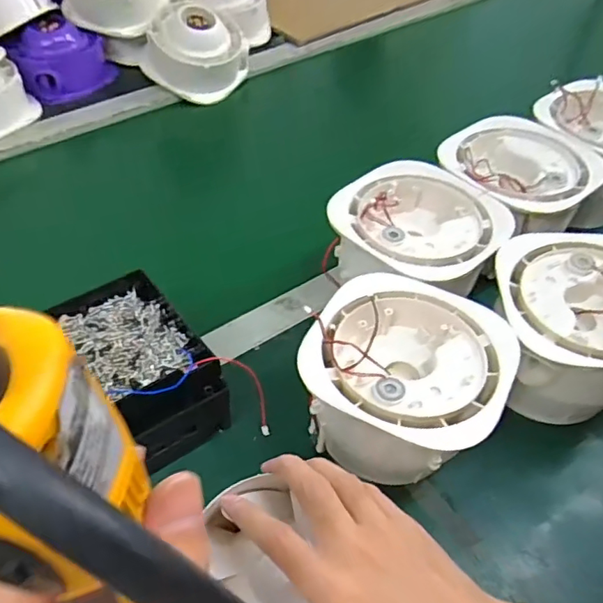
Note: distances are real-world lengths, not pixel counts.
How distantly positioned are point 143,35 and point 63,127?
0.185 metres

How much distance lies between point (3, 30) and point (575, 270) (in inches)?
30.12

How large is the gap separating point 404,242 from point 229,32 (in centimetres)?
54.1

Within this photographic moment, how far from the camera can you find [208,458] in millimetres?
421

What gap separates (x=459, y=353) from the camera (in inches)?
15.51

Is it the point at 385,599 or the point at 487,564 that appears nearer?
the point at 385,599

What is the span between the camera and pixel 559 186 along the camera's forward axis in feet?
1.800

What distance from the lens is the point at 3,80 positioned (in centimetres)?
73.6

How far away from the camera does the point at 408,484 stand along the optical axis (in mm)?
403

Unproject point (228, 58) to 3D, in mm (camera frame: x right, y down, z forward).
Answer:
(-109, -338, 847)

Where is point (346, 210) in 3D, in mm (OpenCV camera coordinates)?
(38, -75, 501)

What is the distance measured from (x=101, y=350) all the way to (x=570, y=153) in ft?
1.644

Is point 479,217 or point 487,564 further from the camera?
point 479,217

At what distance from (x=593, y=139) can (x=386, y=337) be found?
14.23 inches

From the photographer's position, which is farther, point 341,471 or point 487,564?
point 487,564

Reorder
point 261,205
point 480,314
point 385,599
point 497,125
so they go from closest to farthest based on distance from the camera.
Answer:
point 385,599, point 480,314, point 497,125, point 261,205

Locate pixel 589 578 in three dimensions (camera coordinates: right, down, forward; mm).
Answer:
(202, 196, 358)

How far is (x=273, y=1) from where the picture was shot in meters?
1.939

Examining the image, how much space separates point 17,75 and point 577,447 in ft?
2.603

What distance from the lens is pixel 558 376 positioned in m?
0.393

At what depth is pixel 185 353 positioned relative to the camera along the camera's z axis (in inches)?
16.22

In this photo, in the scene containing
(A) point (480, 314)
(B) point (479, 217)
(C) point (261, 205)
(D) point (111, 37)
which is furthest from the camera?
(C) point (261, 205)

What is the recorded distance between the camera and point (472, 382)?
14.46 inches
